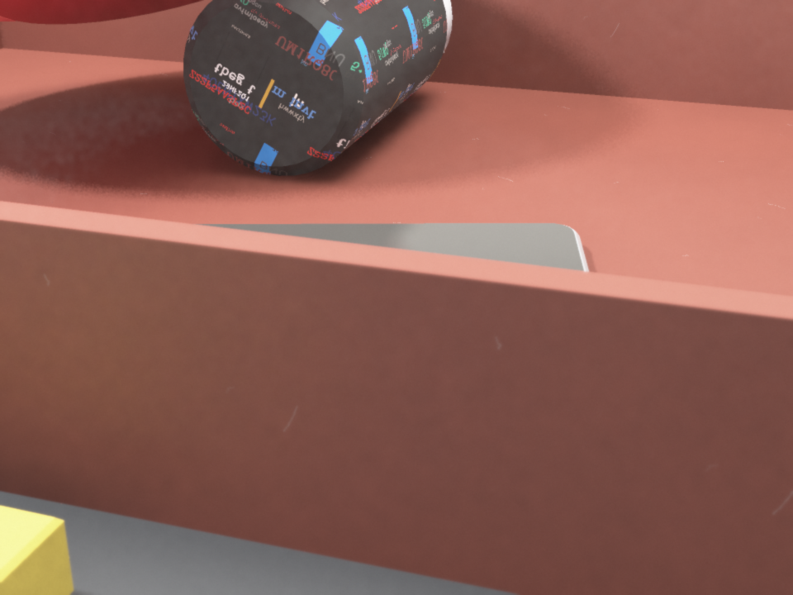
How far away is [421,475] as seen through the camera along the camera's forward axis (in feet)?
0.943

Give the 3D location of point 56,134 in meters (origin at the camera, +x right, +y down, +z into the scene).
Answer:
(-0.154, -0.074, 0.596)

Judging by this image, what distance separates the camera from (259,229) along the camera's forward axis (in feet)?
1.522

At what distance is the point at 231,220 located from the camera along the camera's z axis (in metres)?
0.495

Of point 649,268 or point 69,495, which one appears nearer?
point 69,495

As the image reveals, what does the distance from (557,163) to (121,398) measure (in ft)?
0.944

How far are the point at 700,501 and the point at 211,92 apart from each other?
0.320 metres

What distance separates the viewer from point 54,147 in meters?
0.579

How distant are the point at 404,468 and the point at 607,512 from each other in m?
0.045

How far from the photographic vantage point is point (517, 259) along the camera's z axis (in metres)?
0.436

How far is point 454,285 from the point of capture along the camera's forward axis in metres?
0.266

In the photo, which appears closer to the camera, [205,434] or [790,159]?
[205,434]

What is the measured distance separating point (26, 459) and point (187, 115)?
12.66 inches

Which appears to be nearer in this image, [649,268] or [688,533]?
[688,533]

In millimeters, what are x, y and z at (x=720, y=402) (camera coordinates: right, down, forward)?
(63, 21, 257)

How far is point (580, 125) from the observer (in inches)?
23.55

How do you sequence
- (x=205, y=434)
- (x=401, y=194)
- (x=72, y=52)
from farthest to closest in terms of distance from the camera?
(x=72, y=52)
(x=401, y=194)
(x=205, y=434)

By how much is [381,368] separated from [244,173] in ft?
0.912

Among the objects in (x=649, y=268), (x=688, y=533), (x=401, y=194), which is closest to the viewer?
(x=688, y=533)

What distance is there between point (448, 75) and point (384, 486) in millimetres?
404

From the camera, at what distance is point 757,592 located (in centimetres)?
27.1

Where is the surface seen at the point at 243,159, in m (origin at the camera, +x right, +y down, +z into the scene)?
(-0.063, -0.056, 0.536)

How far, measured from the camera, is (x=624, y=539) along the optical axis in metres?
0.277
